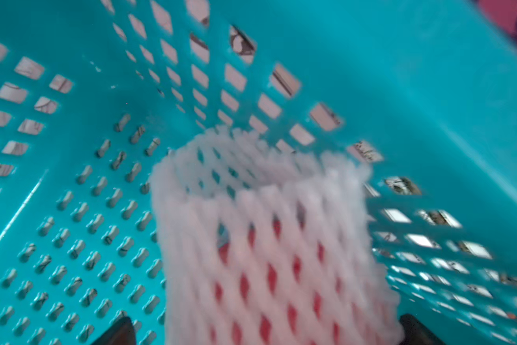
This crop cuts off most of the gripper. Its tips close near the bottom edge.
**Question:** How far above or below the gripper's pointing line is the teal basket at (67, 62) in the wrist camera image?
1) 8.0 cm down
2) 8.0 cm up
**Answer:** 2

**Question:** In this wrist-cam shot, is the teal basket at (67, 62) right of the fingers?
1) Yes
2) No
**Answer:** 2

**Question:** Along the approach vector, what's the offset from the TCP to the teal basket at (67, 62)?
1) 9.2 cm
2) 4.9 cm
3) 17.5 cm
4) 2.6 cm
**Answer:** 2

